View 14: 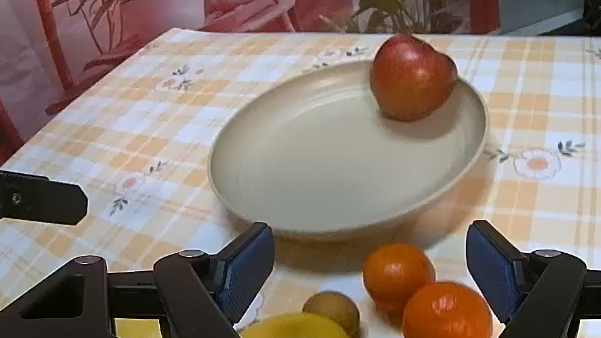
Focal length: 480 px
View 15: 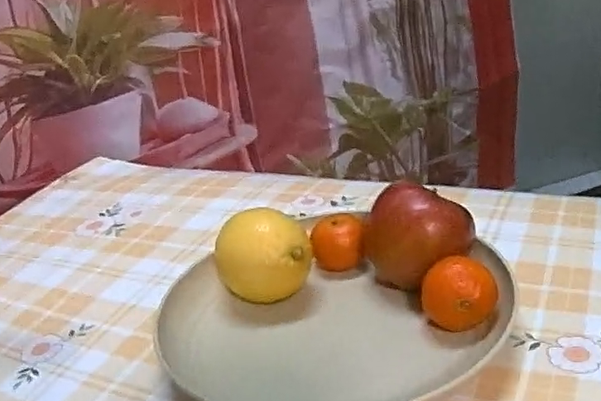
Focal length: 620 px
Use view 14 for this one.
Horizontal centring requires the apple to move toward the left.
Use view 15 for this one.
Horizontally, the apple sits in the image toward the right.
